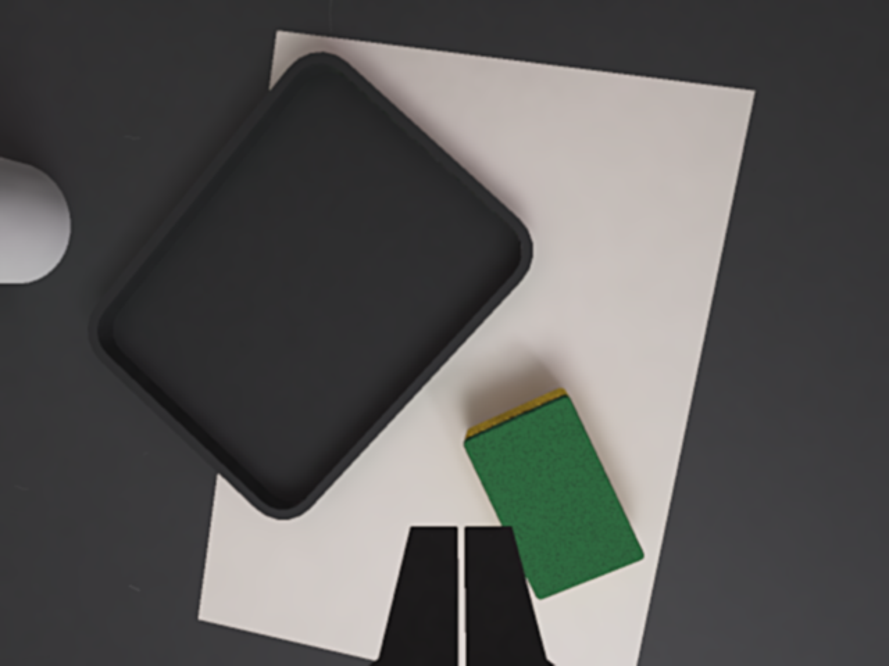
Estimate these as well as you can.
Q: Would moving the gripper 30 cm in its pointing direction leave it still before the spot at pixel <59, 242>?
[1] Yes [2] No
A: 2
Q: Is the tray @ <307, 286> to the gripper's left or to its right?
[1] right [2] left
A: 2
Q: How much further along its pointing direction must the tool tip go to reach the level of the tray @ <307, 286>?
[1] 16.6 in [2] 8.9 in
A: 2
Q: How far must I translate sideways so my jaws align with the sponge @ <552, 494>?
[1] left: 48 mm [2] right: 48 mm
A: 2
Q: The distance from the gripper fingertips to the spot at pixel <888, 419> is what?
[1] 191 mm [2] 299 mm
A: 2
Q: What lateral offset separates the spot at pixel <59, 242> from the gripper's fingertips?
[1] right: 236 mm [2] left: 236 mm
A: 2
